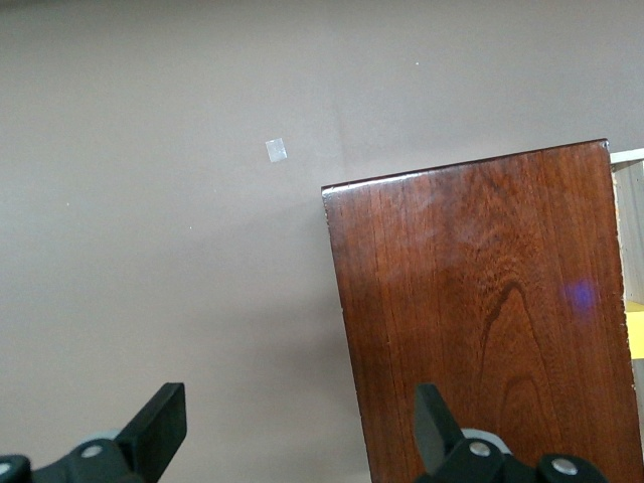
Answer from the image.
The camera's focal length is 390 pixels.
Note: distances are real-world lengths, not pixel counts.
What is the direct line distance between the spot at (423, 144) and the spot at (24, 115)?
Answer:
563 millimetres.
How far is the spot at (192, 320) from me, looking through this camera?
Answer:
570 millimetres.
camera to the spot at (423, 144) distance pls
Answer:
542 millimetres.
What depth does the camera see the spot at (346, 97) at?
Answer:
537 millimetres.
